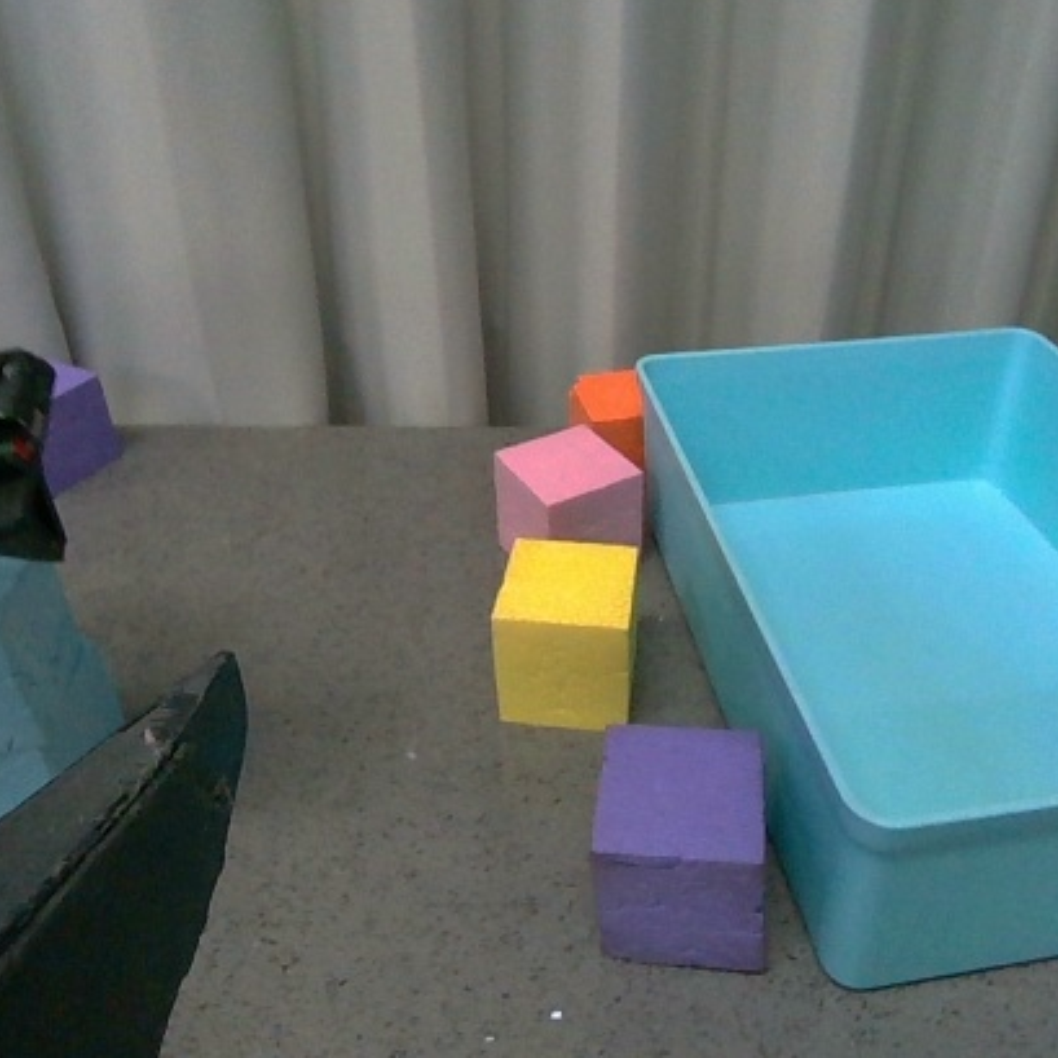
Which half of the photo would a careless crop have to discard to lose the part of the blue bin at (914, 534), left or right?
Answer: right
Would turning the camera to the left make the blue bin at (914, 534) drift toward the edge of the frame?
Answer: yes
